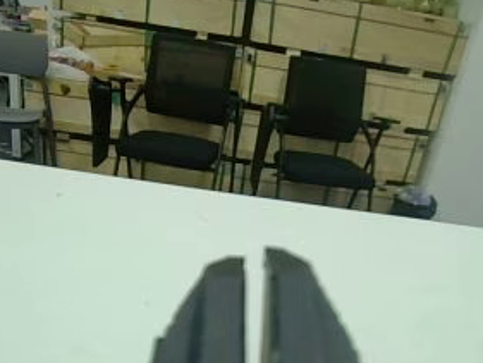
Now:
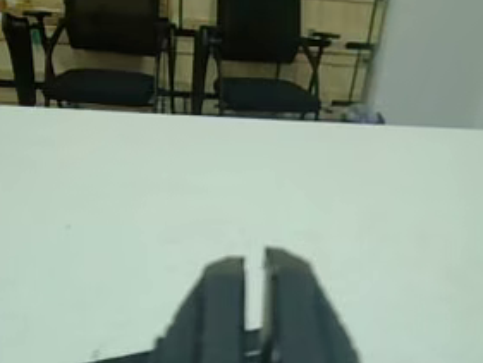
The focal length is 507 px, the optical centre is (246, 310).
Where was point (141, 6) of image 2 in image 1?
[215, 79]
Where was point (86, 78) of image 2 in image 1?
[157, 139]
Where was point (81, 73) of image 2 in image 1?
[153, 134]
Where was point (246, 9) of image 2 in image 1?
[312, 90]
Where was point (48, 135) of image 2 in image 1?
[129, 206]
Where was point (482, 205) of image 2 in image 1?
out of view
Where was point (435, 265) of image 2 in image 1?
out of view
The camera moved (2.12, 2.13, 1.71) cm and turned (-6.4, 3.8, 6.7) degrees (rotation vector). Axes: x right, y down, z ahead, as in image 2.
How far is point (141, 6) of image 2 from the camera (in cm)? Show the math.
Same point in image 1: (215, 79)
Lens distortion: small
With the camera's turn undone = (215, 79) rotated by (6.4, -3.8, -6.7) degrees = (146, 12)
Disparity in y = 12 − 6 = 6 px, too small to triangulate
Depth by eye ≈ 221.0 cm
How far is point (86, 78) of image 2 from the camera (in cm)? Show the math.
Same point in image 1: (157, 139)
Lens distortion: small
With the camera's turn undone = (157, 139) rotated by (6.4, -3.8, -6.7) degrees = (93, 85)
Disparity in x = 93 − 86 = 7 px, too small to triangulate
Depth by eye ≈ 215.5 cm
